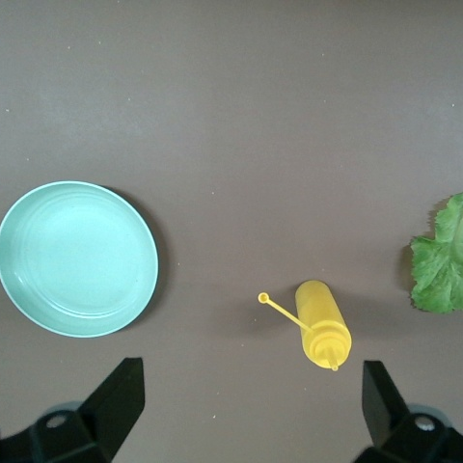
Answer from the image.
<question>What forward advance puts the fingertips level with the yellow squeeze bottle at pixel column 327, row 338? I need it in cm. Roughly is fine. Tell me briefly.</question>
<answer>Still 18 centimeters.</answer>
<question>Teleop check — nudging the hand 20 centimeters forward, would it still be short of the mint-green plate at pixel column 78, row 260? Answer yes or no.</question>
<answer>yes</answer>
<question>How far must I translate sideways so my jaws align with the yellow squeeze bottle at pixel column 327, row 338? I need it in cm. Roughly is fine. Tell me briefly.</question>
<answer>Roughly 6 centimeters to the right.</answer>
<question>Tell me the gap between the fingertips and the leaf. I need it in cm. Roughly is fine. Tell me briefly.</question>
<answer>Close to 39 centimeters.</answer>
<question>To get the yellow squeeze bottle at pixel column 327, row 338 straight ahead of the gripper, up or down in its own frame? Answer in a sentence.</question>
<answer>The gripper should go down.</answer>
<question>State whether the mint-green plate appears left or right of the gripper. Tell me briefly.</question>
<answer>Easy: left.</answer>
